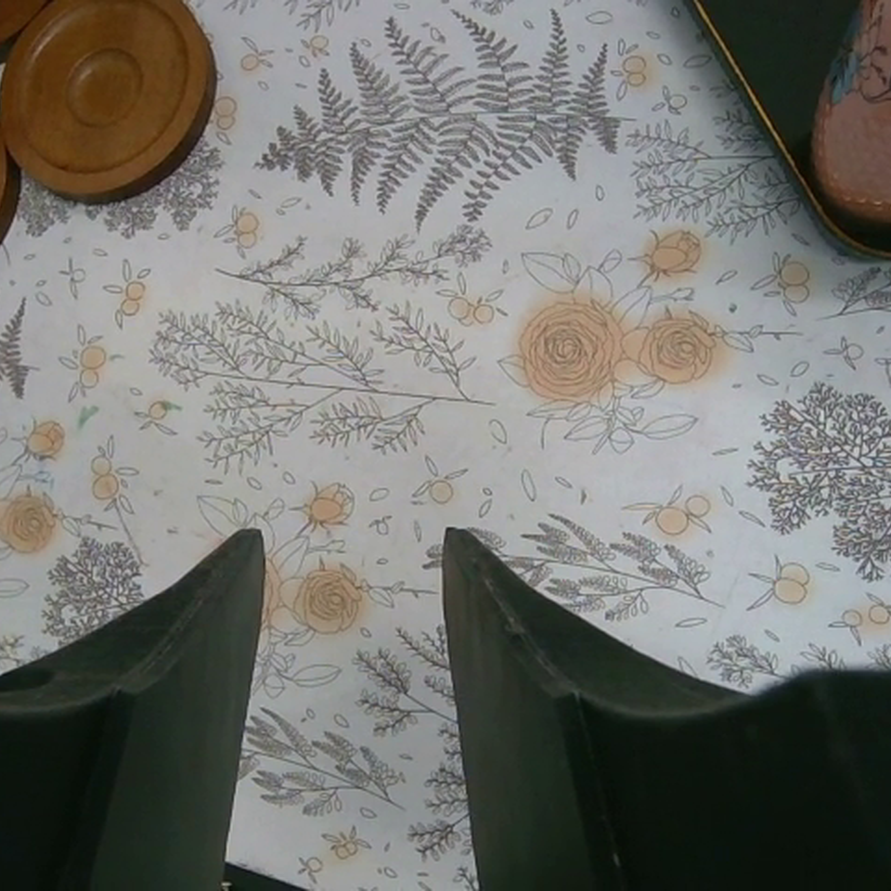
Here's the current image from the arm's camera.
Distance from the jaw tips to the cup at 884,116 along the approach axis? About 125 millimeters
what is distance of the brown coaster at 108,78 to the camera About 346 millimeters
How far left or right should I steer the arm to line up with the cup at 884,116? Right: 151 millimeters
